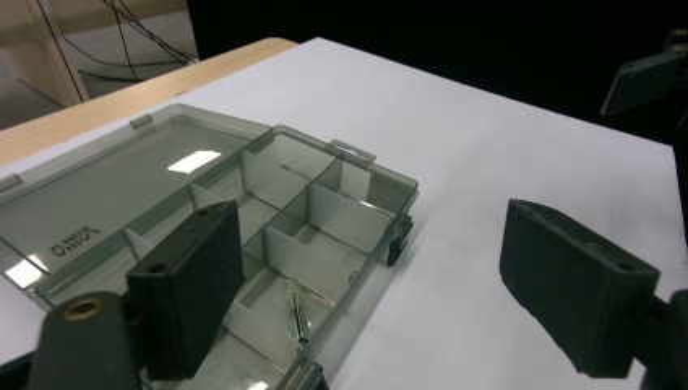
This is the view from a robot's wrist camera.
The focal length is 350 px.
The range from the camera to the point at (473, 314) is 22.6 centimeters.
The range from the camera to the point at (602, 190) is 33.5 centimeters.
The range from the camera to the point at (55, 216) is 24.4 centimeters.
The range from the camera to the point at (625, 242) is 28.7 centimeters.
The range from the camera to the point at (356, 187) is 28.6 centimeters.
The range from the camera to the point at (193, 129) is 33.7 centimeters.
